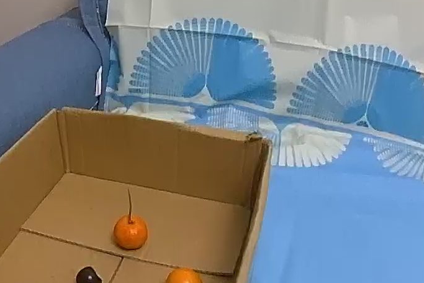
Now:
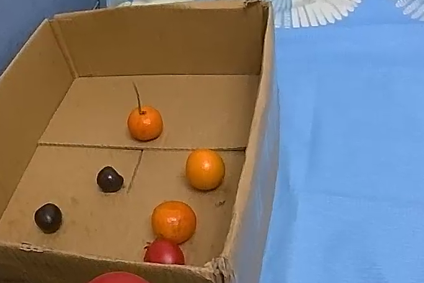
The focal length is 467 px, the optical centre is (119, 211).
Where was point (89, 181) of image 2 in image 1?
[67, 277]
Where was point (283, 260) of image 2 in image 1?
out of view
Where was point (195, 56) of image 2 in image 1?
[187, 177]
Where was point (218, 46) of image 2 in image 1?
[211, 172]
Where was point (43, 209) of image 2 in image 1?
out of view
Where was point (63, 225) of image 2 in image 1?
out of view
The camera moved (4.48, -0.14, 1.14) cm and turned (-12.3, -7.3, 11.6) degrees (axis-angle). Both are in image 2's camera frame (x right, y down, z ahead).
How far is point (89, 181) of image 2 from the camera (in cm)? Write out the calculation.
In image 1: (67, 277)
Lens distortion: small
Corrected for the turn = (67, 277) rotated by (12.3, 7.3, -11.6) degrees = (131, 180)
Parallax in x = 131 − 89 = 42 px
Pixels from centre = 131 − 119 = 12 px
Depth = (focal length × move right − pixels from centre × move ahead) / parallax = (467 × 4.48 − 12 × 1.14) / 42 = (2092.16 − 13.68) / 42 = 2078.48 / 42 = 49.5 cm
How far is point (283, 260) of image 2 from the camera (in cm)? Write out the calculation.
In image 1: out of view, so can't triangulate
Depth ≈ 40.0 cm
